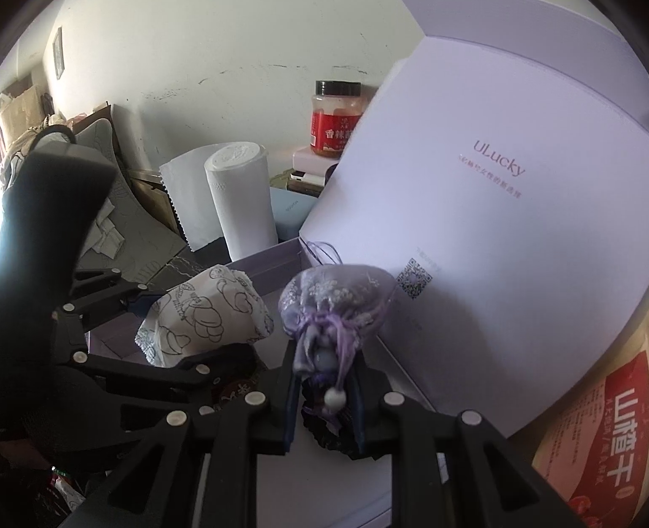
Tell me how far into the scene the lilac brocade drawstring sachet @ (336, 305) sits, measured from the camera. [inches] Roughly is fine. About 4 inches.
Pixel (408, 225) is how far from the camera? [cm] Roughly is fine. About 16 centimeters.
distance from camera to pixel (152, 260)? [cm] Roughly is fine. About 67 centimeters.
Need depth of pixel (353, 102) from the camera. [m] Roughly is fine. About 0.29 meters.
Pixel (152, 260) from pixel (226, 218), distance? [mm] About 623 millimeters.
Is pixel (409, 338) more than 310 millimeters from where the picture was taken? Nope.
